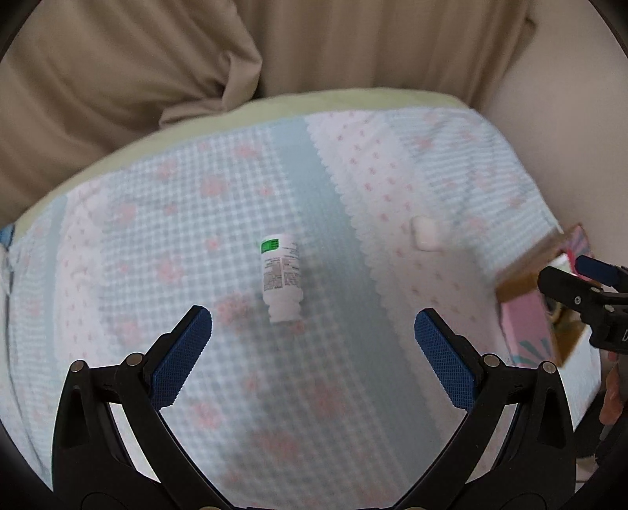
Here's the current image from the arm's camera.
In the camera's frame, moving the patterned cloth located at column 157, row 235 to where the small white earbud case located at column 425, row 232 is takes 40.8 cm right, 0.5 cm up and 3.1 cm forward.
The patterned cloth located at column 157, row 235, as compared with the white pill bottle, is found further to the left in the image.
